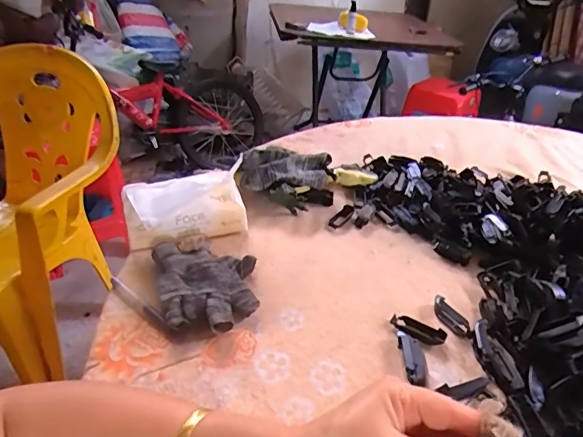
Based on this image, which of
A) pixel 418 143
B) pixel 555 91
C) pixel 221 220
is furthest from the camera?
pixel 555 91

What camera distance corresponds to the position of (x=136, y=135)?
194.5 centimetres

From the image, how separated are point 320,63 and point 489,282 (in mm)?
2238

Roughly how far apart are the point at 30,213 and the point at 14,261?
0.196 meters

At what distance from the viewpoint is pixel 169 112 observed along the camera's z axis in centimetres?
211.1

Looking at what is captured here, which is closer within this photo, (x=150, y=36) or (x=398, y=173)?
(x=398, y=173)

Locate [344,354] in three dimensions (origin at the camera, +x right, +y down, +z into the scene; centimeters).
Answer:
(5.1, 13.0, 42.5)

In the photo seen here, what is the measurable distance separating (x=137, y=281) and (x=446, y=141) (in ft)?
2.100

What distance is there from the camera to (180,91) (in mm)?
2023

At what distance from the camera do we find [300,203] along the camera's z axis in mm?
614

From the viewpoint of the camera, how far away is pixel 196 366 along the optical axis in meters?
0.401

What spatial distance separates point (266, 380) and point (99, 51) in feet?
5.762

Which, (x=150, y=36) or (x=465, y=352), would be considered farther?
(x=150, y=36)

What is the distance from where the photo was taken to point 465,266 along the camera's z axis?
54.4 centimetres

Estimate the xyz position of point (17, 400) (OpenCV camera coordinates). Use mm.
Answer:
(-178, 119, 299)

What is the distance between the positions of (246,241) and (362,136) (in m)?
0.408

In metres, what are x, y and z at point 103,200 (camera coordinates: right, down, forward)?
(-0.684, -0.064, 1.670)

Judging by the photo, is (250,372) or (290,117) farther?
(290,117)

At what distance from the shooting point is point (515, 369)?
397 millimetres

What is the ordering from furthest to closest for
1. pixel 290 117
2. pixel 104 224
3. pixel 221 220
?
pixel 290 117 → pixel 104 224 → pixel 221 220

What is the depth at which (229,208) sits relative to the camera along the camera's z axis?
54.5cm

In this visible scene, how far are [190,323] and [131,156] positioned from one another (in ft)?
5.897

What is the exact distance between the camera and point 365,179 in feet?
2.238
